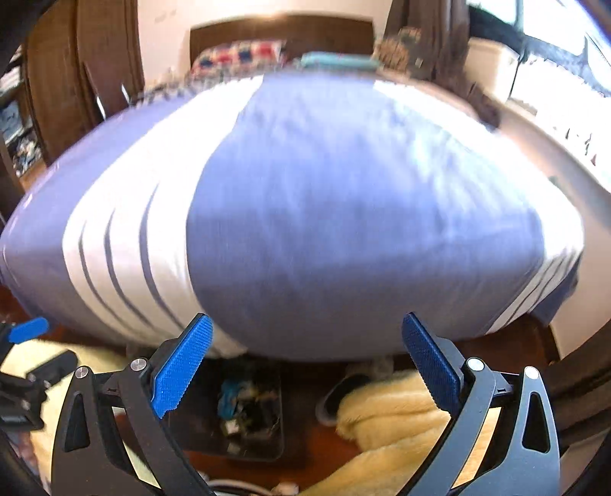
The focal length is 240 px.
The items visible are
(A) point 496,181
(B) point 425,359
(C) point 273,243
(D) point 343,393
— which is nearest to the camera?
(B) point 425,359

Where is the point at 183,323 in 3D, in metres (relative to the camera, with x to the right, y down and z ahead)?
(-0.132, 0.079, 0.223)

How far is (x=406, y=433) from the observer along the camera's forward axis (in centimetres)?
21.6

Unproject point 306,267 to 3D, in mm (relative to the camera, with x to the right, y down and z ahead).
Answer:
(1, 13, 186)

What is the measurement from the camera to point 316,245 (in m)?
0.19

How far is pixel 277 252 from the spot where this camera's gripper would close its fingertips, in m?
0.07

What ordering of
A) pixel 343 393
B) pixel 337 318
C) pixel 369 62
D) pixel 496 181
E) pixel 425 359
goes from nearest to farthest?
pixel 425 359 < pixel 337 318 < pixel 496 181 < pixel 343 393 < pixel 369 62

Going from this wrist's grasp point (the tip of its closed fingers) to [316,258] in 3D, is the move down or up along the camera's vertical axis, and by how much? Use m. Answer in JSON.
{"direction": "up", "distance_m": 0.031}

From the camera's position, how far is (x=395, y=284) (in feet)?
0.64

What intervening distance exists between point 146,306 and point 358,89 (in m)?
0.78

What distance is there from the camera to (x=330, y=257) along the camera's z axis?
0.19 metres

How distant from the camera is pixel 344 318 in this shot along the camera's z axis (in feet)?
0.70

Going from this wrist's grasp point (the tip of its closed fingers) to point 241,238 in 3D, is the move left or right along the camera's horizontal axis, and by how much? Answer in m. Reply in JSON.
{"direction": "left", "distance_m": 0.053}

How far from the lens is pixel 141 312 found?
0.21 meters

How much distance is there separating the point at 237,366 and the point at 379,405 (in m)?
0.38

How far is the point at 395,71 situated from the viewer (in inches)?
47.70

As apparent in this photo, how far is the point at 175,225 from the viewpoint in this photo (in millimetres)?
183

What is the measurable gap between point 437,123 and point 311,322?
513mm

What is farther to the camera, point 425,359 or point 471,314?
point 471,314

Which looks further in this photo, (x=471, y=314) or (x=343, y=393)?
(x=343, y=393)

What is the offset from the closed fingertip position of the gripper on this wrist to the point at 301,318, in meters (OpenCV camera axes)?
(-0.005, 0.025, 0.080)

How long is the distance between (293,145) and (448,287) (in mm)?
226

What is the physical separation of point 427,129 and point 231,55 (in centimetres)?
149.0

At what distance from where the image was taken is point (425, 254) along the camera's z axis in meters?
0.19

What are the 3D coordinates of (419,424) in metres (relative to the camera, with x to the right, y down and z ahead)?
(0.146, 0.220, 0.212)

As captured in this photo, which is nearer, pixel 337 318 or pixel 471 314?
pixel 337 318

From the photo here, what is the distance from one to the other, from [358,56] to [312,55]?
50.3 cm
